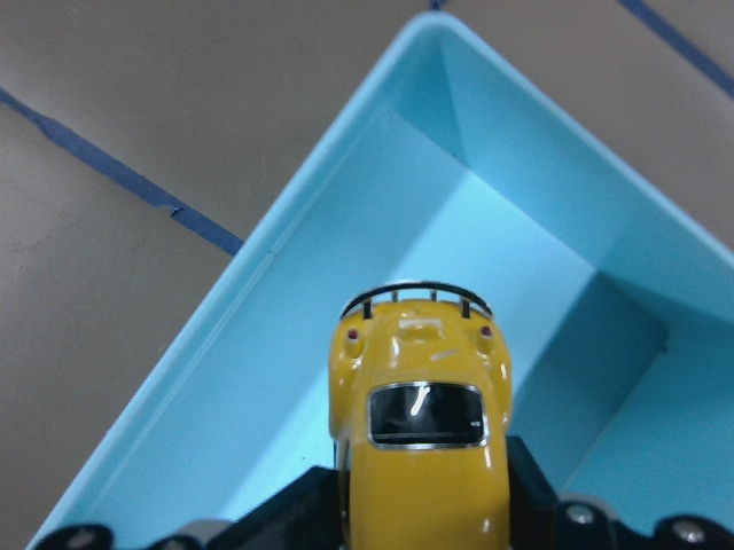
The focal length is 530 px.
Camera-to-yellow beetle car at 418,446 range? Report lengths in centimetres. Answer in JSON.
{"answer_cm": 12.1}
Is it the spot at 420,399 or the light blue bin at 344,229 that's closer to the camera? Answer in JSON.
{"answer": "spot at 420,399"}
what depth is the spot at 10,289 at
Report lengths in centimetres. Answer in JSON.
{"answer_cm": 26.7}
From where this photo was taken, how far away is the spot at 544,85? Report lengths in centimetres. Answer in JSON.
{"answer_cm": 29.3}
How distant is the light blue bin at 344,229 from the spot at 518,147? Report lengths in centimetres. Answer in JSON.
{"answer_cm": 9.6}
